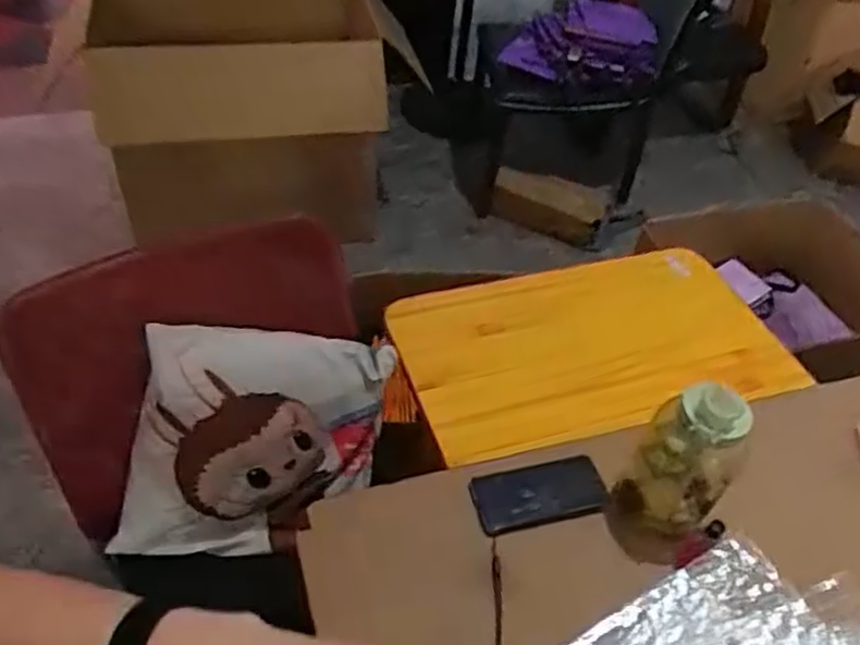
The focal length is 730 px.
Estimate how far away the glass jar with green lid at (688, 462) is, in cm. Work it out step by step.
Edge pixels: (734, 389), (633, 561)
Physical size: about 22.5 cm
Size in pixels = sqrt((734 - 633)^2 + (561 - 389)^2) = 199 px
Distance = focal length * physical size / size in pixels = 730 * 22.5 / 199 = 82.5 cm
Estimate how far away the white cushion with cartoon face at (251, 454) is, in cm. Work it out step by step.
Edge pixels: (107, 553), (394, 350)
Physical size: about 49.6 cm
Size in pixels = sqrt((394 - 107)^2 + (553 - 350)^2) = 352 px
Distance = focal length * physical size / size in pixels = 730 * 49.6 / 352 = 102.9 cm
